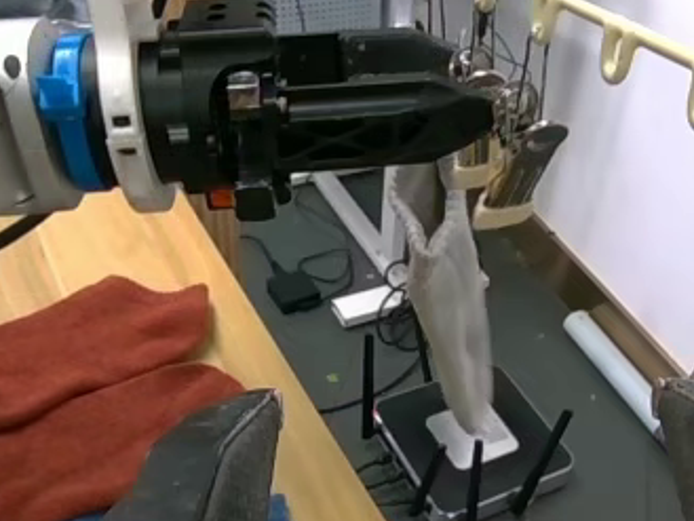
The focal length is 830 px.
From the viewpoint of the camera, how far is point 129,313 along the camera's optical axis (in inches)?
19.96

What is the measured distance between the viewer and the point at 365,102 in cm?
27.7

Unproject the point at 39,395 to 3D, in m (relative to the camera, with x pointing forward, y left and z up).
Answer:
(0.447, 0.165, -0.073)

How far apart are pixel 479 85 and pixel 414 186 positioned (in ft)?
0.172

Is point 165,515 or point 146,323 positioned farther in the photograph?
point 146,323

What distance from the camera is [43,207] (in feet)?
0.958

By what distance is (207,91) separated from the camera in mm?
266

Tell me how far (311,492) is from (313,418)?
0.159 ft

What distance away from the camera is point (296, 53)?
11.77 inches

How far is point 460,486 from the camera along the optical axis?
109.5cm

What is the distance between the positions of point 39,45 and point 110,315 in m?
0.259

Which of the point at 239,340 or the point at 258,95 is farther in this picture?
the point at 239,340

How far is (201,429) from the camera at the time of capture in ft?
0.278

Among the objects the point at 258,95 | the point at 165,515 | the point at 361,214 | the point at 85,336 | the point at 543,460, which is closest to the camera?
the point at 165,515

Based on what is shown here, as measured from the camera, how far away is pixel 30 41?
0.269 m

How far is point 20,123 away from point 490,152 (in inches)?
6.41

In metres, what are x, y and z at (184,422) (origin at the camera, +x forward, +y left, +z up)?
(0.087, 0.017, -0.017)

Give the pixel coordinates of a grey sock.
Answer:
(454, 313)
